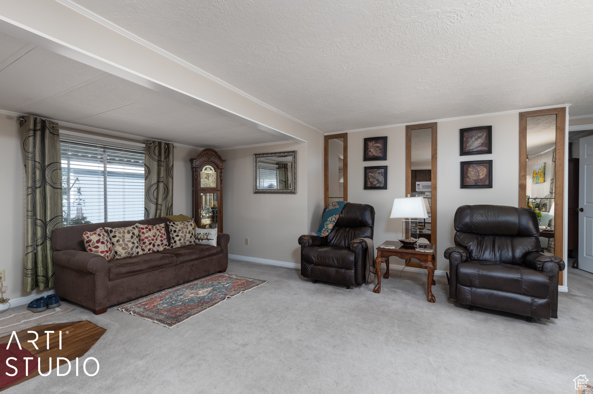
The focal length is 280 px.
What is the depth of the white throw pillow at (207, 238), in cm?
439.1
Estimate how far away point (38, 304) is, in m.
2.97
